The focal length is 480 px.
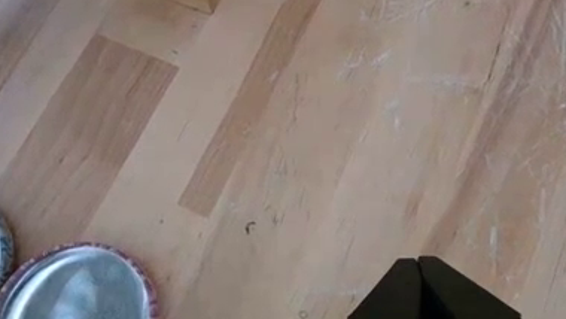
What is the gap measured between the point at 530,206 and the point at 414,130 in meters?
0.060

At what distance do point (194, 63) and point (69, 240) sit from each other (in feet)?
0.304

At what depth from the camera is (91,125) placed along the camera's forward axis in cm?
22.8

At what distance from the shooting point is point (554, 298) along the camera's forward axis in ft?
0.588

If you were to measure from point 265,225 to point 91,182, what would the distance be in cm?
7.6

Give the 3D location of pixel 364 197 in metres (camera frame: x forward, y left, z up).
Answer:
(0.203, -0.035, -0.016)

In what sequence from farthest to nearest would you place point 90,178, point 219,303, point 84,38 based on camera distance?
point 84,38 → point 90,178 → point 219,303

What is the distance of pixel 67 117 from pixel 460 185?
17.4 cm

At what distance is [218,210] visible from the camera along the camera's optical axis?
0.682 ft

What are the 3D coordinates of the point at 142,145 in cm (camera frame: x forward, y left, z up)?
(22.1, 5.9, 0.5)

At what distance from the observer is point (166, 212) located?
0.210 m

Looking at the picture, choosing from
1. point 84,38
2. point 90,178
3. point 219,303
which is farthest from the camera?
point 84,38

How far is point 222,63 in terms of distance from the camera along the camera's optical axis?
231 mm

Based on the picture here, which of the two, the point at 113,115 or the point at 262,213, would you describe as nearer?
the point at 262,213

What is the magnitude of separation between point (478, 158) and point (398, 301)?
0.469 feet

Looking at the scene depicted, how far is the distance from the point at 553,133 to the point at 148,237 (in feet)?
0.596

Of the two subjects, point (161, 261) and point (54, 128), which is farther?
point (54, 128)

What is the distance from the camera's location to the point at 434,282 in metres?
0.086

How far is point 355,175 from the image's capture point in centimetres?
20.6

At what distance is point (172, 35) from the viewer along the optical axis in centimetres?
23.9

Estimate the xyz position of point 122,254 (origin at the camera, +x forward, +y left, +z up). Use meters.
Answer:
(0.197, 0.061, -0.037)

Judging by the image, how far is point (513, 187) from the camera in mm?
197

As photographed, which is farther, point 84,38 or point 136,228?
point 84,38
